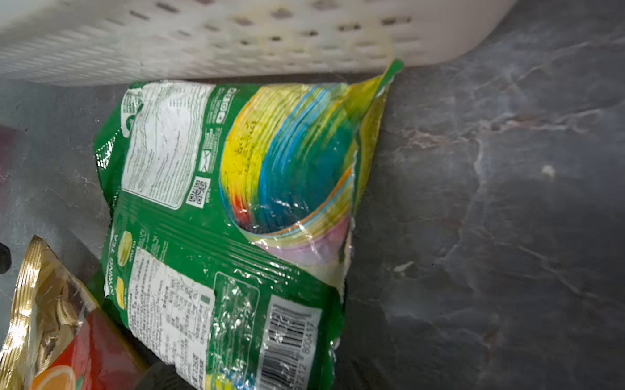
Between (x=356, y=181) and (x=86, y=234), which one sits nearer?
(x=356, y=181)

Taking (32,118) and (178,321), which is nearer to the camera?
(178,321)

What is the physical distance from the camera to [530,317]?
0.099 m

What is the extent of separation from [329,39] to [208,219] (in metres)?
0.075

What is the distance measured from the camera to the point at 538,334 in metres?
0.097

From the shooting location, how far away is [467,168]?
111mm

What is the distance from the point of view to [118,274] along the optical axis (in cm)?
14.7

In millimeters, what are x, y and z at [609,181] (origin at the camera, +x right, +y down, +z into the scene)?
(79, -3, 98)

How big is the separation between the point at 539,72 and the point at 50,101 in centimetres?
33.9

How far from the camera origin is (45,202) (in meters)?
0.224

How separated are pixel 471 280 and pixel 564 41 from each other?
0.238 ft

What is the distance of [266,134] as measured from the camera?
4.49 inches

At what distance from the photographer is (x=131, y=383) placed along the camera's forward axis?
125 mm

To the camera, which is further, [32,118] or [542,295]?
[32,118]

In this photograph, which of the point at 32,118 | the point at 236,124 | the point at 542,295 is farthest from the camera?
the point at 32,118

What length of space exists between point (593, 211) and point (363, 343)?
0.249 feet

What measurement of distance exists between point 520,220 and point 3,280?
15.79 inches

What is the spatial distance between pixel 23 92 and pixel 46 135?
0.307ft

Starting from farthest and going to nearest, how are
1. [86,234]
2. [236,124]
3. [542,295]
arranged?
[86,234] > [236,124] > [542,295]

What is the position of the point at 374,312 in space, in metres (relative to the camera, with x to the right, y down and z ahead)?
(0.021, 0.040, 0.114)

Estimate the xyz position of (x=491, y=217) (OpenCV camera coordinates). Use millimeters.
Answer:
(55, 7, 106)

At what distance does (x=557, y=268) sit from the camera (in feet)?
0.324

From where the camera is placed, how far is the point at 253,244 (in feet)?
0.360
